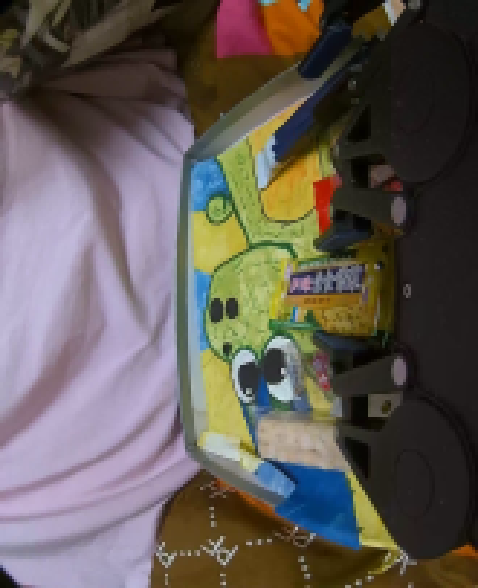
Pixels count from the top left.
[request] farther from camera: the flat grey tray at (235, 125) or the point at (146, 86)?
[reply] The point at (146, 86).
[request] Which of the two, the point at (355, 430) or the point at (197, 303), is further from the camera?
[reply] The point at (197, 303).
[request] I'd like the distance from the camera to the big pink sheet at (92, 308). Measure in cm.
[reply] 24.8cm.
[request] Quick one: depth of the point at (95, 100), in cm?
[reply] 28.7cm.
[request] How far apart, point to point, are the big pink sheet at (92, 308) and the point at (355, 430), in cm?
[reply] 26.4cm.
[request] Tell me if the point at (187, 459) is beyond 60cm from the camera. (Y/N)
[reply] N.
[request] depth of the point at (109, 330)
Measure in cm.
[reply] 25.6cm.
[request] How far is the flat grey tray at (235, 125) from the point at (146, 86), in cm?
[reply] 19.1cm.
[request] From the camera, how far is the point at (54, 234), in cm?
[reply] 23.7cm.
